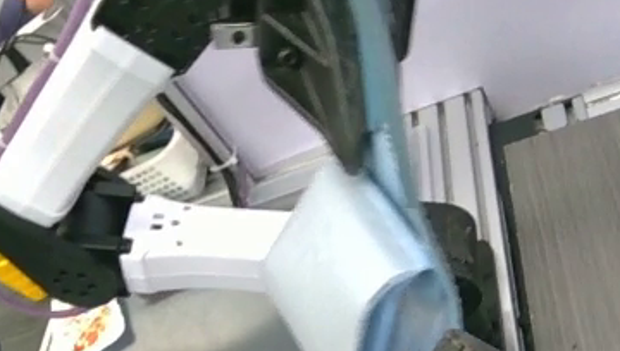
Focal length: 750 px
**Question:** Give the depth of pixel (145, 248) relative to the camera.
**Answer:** approximately 52.6 cm

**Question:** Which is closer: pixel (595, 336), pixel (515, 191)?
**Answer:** pixel (595, 336)

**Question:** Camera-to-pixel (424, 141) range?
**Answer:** approximately 82.5 cm

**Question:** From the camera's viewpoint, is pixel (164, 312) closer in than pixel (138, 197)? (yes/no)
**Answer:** no

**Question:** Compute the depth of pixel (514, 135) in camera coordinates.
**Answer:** approximately 79.4 cm

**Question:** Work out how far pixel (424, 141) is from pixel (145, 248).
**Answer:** approximately 39.3 cm

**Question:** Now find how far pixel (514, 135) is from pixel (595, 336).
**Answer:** approximately 26.6 cm

